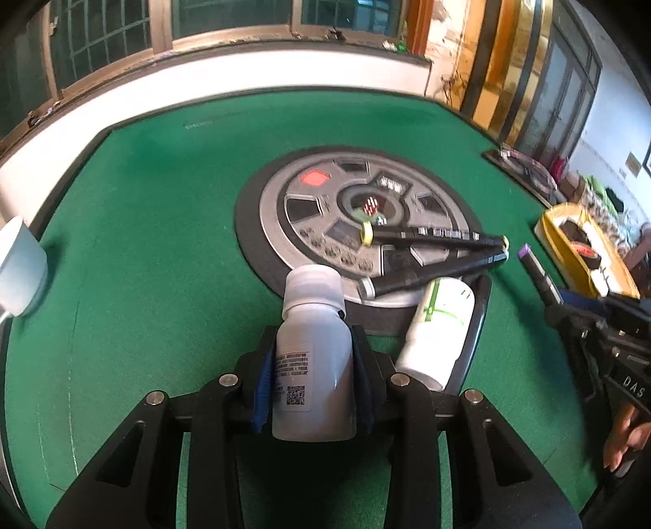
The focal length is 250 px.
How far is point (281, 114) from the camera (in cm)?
33.2
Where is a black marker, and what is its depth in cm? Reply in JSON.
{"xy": [401, 237], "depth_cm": 16.8}
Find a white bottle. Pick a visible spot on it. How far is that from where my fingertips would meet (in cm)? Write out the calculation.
Where the fingertips would meet: pixel (312, 334), depth ≈ 13.1 cm
White bottle: pixel (313, 386), depth ≈ 8.1 cm
Ahead = object depth − fingertip depth = 8.1 − 13.1 = -5.0 cm
Right of the fingertips ≈ 0.0 cm
Down from the fingertips ≈ 0.6 cm
Total distance = √(ahead² + right² + down²) = √((-5.0)² + 0.0² + 0.6²) = 5.0 cm
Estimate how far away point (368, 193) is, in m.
0.215
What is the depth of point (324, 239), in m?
0.177
